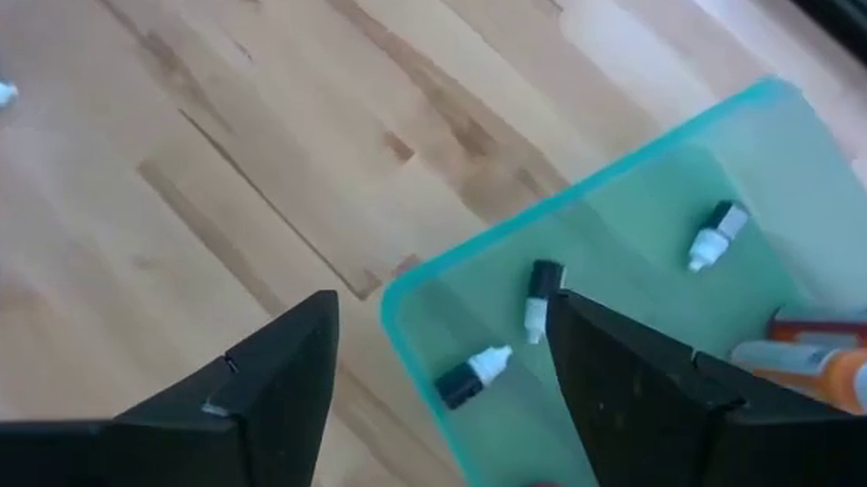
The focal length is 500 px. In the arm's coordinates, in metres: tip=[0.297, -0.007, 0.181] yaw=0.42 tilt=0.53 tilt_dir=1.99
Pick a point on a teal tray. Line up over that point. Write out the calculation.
Teal tray: pixel (752, 154)
Where the gripper would land: (424, 318)
Gap right in the picture ≈ 0.219 m
Gap up in the picture ≈ 0.106 m
Picture right, in the arm's axes = (cos(yaw), sin(yaw)) = (cos(0.42), sin(0.42)) = (0.913, 0.408)
Picture up, in the arm's axes = (-sin(yaw), cos(yaw)) = (-0.408, 0.913)
Move = gap right × picture right + gap up × picture up = 0.219 × (0.913, 0.408) + 0.106 × (-0.408, 0.913) = (0.157, 0.186) m
Goal = tip + move = (0.297, -0.007) + (0.157, 0.186) = (0.454, 0.179) m
Distance to move = √(0.157² + 0.186²) = 0.243 m
Lined up before the move (within 0.02 m)? 0.243 ≥ 0.02, so no
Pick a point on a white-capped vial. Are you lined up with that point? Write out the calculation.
White-capped vial: pixel (721, 228)
Where the gripper would land: (424, 318)
Gap right in the picture ≈ 0.181 m
Gap up in the picture ≈ 0.053 m
Picture right, in the arm's axes = (cos(yaw), sin(yaw)) = (cos(0.42), sin(0.42)) = (0.913, 0.408)
Picture up, in the arm's axes = (-sin(yaw), cos(yaw)) = (-0.408, 0.913)
Move = gap right × picture right + gap up × picture up = 0.181 × (0.913, 0.408) + 0.053 × (-0.408, 0.913) = (0.144, 0.122) m
Goal = tip + move = (0.297, -0.007) + (0.144, 0.122) = (0.441, 0.115) m
Distance to move = √(0.144² + 0.122²) = 0.189 m
Lined up (within 0.02 m)? 0.189 ≥ 0.02, so no
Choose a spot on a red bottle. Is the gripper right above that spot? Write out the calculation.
Red bottle: pixel (864, 327)
Where the gripper would land: (424, 318)
Gap right in the picture ≈ 0.217 m
Gap up in the picture ≈ -0.006 m
Picture right, in the arm's axes = (cos(yaw), sin(yaw)) = (cos(0.42), sin(0.42)) = (0.913, 0.408)
Picture up, in the arm's axes = (-sin(yaw), cos(yaw)) = (-0.408, 0.913)
Move = gap right × picture right + gap up × picture up = 0.217 × (0.913, 0.408) + (-0.006) × (-0.408, 0.913) = (0.201, 0.083) m
Goal = tip + move = (0.297, -0.007) + (0.201, 0.083) = (0.498, 0.076) m
Distance to move = √(0.201² + 0.083²) = 0.217 m
Lined up (within 0.02 m)? 0.217 ≥ 0.02, so no
